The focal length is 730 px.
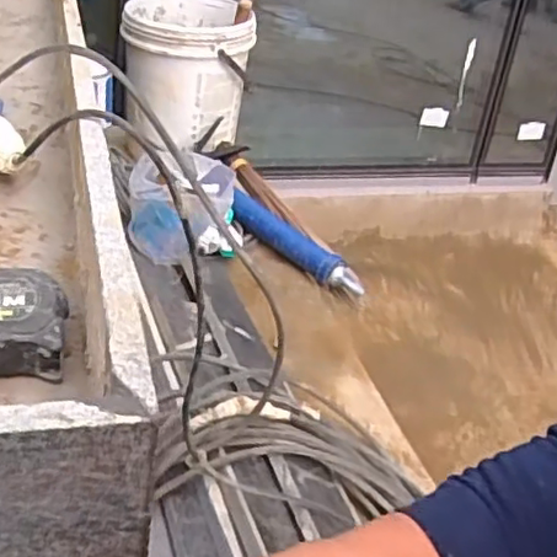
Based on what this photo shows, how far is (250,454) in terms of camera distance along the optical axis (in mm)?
916

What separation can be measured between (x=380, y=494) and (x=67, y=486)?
65.1 centimetres

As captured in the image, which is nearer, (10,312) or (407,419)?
(10,312)

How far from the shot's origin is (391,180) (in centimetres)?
261.8

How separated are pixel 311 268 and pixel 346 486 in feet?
1.668

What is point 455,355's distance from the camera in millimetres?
2367

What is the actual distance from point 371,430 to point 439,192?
1774 mm

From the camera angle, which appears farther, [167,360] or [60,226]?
[167,360]

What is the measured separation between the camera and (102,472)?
0.351 m

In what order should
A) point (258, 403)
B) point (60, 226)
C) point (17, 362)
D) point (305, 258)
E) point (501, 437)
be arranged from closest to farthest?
point (17, 362) → point (60, 226) → point (258, 403) → point (305, 258) → point (501, 437)

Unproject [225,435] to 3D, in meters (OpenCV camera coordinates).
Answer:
(-0.066, 0.182, 0.914)

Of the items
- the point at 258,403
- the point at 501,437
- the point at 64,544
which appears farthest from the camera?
the point at 501,437

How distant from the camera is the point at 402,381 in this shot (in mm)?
2182

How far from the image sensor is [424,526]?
0.377m

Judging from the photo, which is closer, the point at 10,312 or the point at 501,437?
the point at 10,312

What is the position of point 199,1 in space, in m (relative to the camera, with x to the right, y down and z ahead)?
(-0.191, -0.680, 1.718)

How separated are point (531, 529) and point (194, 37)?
1.312 m

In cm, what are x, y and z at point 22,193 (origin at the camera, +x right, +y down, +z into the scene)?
(-25.1, -8.2, 69.2)

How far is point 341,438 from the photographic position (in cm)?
98.7

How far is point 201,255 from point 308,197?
50.05 inches

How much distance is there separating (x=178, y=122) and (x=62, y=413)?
4.446 ft

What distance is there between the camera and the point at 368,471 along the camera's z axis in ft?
3.152

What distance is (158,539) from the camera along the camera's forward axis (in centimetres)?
84.7
